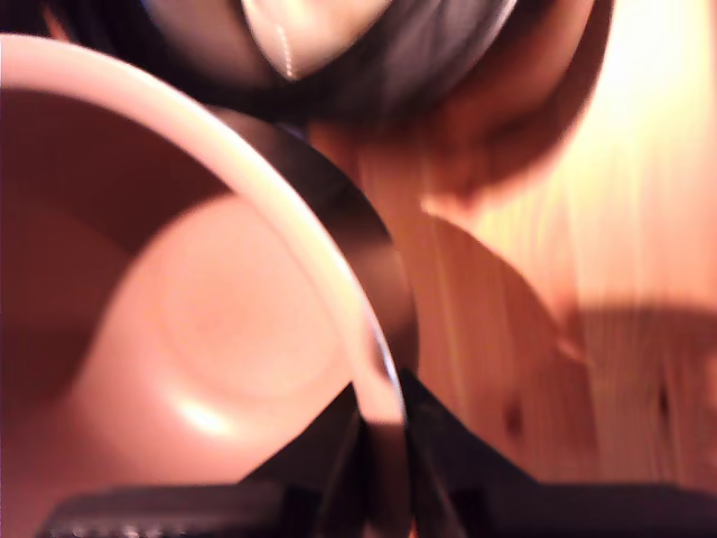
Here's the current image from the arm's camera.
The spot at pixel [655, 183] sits 0.297 meters from the camera.
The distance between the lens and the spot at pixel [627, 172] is 0.301 meters.
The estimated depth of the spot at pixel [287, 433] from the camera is 0.173 meters.
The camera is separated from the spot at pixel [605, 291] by 0.318 meters.
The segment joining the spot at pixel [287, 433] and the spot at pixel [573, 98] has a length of 0.256 meters.
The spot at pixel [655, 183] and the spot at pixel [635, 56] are 0.073 meters apart.
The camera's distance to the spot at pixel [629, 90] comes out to 0.293 meters.
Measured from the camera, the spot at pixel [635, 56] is 0.287 meters away.
